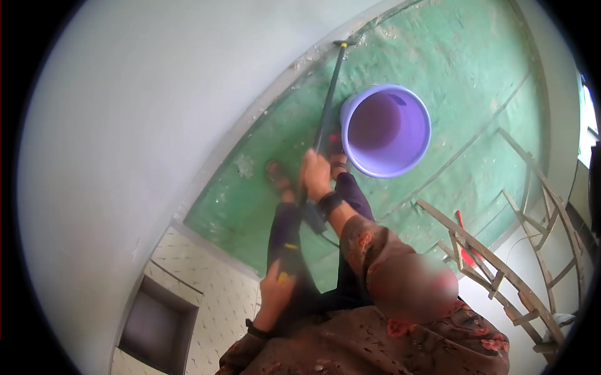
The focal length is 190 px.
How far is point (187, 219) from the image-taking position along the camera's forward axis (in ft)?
3.698

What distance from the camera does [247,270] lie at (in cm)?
137.0

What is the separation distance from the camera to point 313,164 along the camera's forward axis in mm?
436

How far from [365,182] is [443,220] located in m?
0.510

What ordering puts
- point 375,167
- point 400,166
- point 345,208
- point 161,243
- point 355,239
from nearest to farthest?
point 355,239, point 345,208, point 400,166, point 375,167, point 161,243

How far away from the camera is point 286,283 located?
375mm

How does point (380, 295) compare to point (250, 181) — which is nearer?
point (380, 295)

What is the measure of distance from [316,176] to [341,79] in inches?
22.44

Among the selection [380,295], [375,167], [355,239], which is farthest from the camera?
[375,167]

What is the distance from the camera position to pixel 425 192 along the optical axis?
1102 mm

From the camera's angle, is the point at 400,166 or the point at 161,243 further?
the point at 161,243

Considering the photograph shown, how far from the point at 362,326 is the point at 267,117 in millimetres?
835

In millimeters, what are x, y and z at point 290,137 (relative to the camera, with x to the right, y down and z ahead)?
(-92, -243, 860)

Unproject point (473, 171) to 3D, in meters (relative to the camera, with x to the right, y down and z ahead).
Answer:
(1.127, -0.129, 0.973)

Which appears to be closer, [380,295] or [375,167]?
[380,295]

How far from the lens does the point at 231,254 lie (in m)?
1.337

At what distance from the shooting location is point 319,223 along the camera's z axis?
399 mm

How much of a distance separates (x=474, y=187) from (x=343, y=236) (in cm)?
134.4

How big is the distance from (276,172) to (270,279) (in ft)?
2.059

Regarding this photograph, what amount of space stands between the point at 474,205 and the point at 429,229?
45.1 cm

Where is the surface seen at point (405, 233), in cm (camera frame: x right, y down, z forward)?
(70.6, 32.5, 129.2)

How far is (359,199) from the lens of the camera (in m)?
0.648

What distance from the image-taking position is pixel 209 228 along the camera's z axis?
3.905 ft
